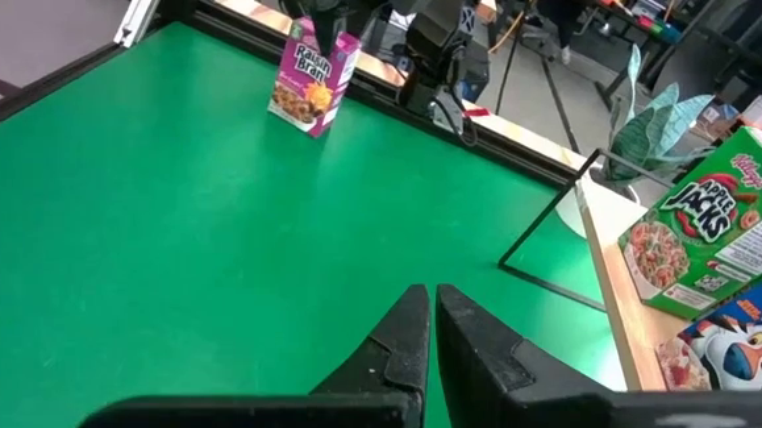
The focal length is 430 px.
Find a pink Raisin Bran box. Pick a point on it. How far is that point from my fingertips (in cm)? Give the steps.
Where the fingertips would meet: at (441, 308), depth ≈ 10.9 cm
Pink Raisin Bran box: at (312, 79), depth ≈ 49.7 cm
Ahead = object depth − fingertip depth = 49.7 − 10.9 = 38.8 cm
Right of the fingertips ≈ -11.2 cm
Down from the fingertips ≈ -19.9 cm
Distance = √(ahead² + right² + down²) = √(38.8² + (-11.2)² + (-19.9)²) = 45.0 cm
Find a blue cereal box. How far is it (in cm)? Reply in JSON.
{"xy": [750, 348], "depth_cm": 22.6}
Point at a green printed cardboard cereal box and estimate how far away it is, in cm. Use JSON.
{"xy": [736, 219], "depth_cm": 26.7}
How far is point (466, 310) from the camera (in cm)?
8.8
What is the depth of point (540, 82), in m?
3.393
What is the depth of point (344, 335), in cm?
36.9
